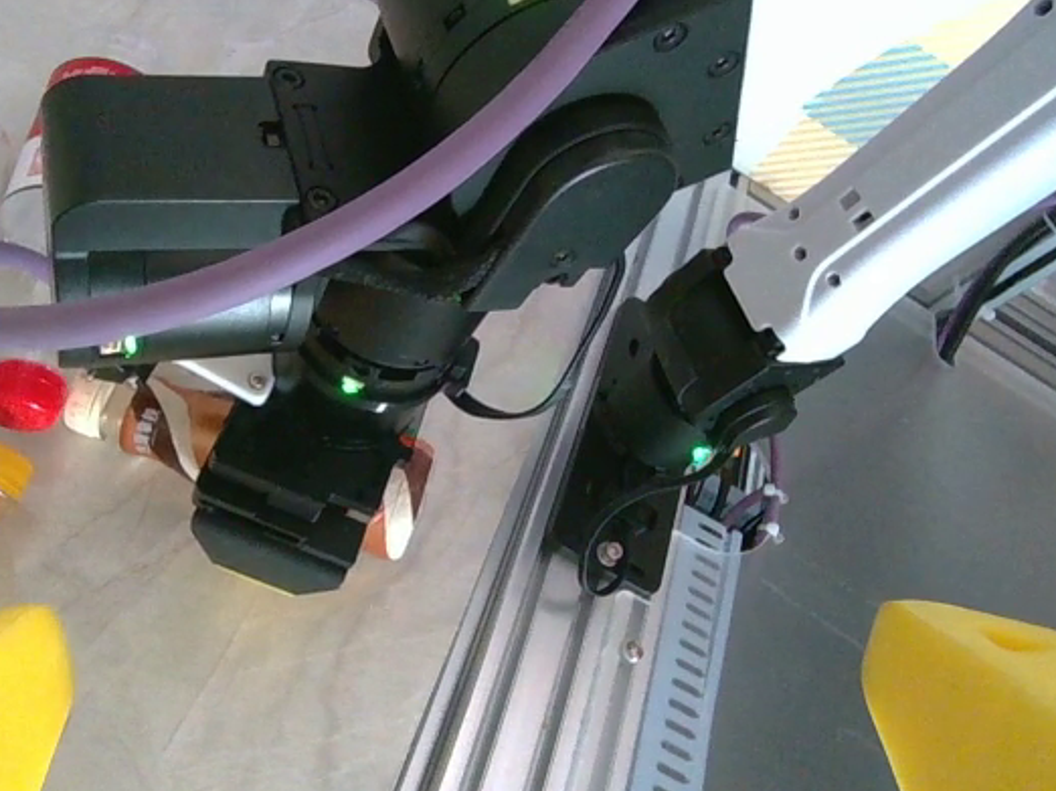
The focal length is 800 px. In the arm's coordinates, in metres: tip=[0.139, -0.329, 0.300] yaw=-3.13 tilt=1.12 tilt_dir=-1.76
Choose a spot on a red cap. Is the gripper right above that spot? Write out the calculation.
Red cap: pixel (21, 391)
Going straight down, the gripper lands: below the picture
Gap right in the picture: about -0.099 m
Gap up in the picture: about 0.149 m
Picture right, in the arm's axes = (cos(yaw), sin(yaw)) = (cos(-3.13), sin(-3.13)) = (-1.000, -0.012)
Picture up, in the arm's axes = (-sin(yaw), cos(yaw)) = (0.012, -1.000)
Move = gap right * picture right + gap up * picture up = -0.099 * (-1.000, -0.012) + 0.149 * (0.012, -1.000) = (0.101, -0.148) m
New position = tip + move = (0.139, -0.329) + (0.101, -0.148) = (0.240, -0.477) m
Length of the move = sqrt(0.101^2 + (-0.148)^2) = 0.179 m
Lined up (within 0.02 m)? 0.179 >= 0.02, so no
